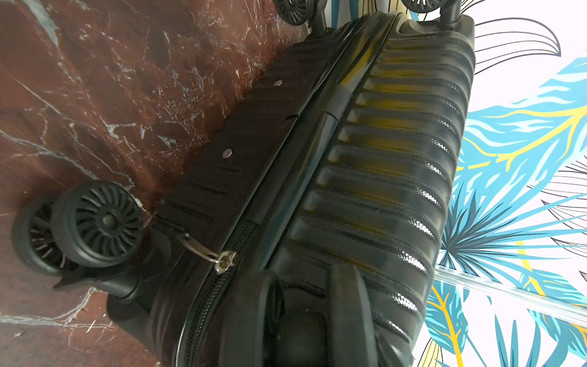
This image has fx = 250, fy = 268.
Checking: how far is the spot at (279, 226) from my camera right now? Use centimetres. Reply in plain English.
The z-distance from the camera to the spot at (279, 226) is 14.9 centimetres.
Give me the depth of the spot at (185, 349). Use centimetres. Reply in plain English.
The range from the camera to the spot at (185, 349) is 12.6 centimetres.
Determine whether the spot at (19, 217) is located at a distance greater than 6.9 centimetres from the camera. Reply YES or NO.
YES.
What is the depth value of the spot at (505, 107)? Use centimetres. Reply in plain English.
In this image, the depth of the spot at (505, 107) is roughly 42.6 centimetres.
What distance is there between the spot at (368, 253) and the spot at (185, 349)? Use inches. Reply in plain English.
The real-world distance between the spot at (368, 253) and the spot at (185, 349) is approximately 4.2 inches.
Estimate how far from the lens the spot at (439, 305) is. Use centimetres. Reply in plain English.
The spot at (439, 305) lies at roughly 72.7 centimetres from the camera.
